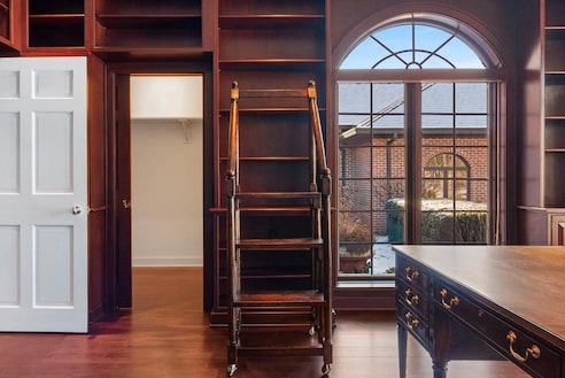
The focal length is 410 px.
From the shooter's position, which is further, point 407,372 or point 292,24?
point 292,24

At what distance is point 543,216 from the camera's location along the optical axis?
10.7 ft

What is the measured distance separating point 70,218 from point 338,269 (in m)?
2.23

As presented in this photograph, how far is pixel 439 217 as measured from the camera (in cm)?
378

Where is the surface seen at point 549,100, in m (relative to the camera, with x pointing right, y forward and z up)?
(2.26, 3.57, 0.76)

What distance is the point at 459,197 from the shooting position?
377 cm

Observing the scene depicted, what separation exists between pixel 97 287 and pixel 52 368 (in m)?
0.81

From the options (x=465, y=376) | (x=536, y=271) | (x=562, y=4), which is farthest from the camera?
(x=562, y=4)

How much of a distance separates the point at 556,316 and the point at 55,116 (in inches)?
123

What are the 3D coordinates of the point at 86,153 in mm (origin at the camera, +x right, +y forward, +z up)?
(-1466, 2949, 267)

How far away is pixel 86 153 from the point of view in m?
2.95

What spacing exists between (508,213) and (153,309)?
315 centimetres

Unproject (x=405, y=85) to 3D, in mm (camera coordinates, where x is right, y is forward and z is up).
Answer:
(1090, 3655, 922)

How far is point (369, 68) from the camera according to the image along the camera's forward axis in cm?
356

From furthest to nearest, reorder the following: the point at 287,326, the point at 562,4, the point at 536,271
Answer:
the point at 562,4, the point at 287,326, the point at 536,271

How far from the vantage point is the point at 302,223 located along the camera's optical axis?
11.2 ft

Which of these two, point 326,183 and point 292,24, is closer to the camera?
point 326,183

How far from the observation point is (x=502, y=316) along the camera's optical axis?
4.25 feet

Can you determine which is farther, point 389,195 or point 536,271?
point 389,195

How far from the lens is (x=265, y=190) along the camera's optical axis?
137 inches

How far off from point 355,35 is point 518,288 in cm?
262

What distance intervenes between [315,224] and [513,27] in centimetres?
250

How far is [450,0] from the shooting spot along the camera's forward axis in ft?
11.6
